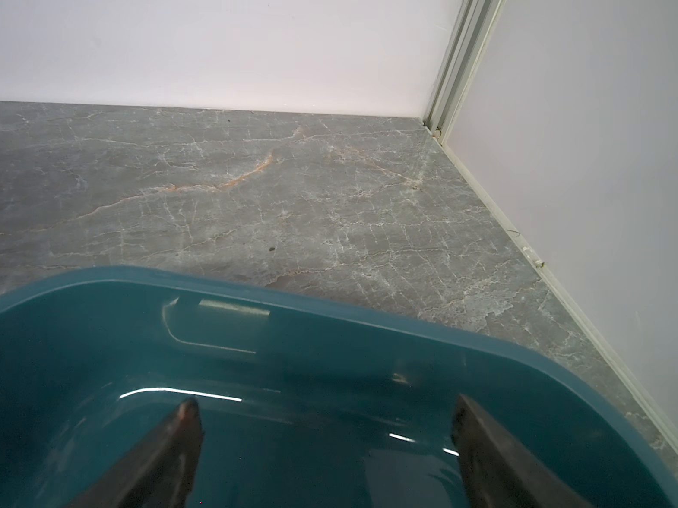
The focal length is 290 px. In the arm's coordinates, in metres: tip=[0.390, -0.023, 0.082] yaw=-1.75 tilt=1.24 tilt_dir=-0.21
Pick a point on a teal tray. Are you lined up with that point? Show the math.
Teal tray: pixel (43, 358)
Going straight down, the gripper lands at: (314, 464)
Error right in the image: about -0.117 m
Error up in the image: about 0.024 m
Image right, in the arm's axes = (cos(yaw), sin(yaw)) = (cos(-1.75), sin(-1.75)) = (-0.178, -0.984)
Image up, in the arm's axes = (-sin(yaw), cos(yaw)) = (0.984, -0.178)
Move = error right * image right + error up * image up = -0.117 * (-0.178, -0.984) + 0.024 * (0.984, -0.178) = (0.044, 0.111) m
Target = tip + move = (0.390, -0.023) + (0.044, 0.111) = (0.434, 0.088) m
Length of the move = sqrt(0.044^2 + 0.111^2) = 0.119 m
Lined up (within 0.02 m)? 0.119 >= 0.02, so no
